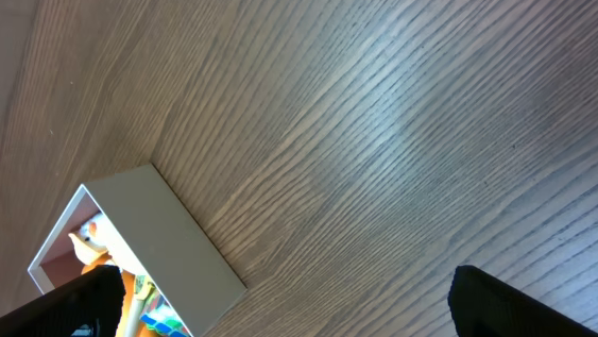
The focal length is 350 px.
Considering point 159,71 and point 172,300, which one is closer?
point 172,300

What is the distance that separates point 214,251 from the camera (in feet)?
1.298

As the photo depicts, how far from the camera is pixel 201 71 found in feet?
1.155

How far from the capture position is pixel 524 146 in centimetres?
25.8

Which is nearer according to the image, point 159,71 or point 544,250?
point 544,250

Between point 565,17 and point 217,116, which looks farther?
point 217,116

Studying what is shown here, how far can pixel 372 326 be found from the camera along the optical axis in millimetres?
345

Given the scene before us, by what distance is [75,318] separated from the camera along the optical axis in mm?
74

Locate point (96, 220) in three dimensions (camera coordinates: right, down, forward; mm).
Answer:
(-242, 62, 398)

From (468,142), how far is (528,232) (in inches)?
3.18

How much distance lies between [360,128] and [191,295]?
229 mm

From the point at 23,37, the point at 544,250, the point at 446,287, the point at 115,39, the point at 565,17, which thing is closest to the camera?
the point at 565,17

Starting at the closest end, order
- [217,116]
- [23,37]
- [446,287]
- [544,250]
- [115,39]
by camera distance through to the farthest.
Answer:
1. [544,250]
2. [446,287]
3. [217,116]
4. [115,39]
5. [23,37]

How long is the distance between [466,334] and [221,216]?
1.066ft

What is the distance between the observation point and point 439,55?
0.866 feet

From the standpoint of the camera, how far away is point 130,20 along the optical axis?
37.3 centimetres

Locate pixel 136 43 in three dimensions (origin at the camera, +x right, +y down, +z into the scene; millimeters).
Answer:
(-185, -142, 377)

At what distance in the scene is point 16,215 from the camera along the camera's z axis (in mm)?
573

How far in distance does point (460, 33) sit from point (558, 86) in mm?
74

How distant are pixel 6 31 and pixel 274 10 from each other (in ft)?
1.280

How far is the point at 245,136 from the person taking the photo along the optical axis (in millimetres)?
349

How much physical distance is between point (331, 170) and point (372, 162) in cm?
3.8

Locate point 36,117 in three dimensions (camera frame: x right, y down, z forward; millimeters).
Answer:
(-388, -75, 484)
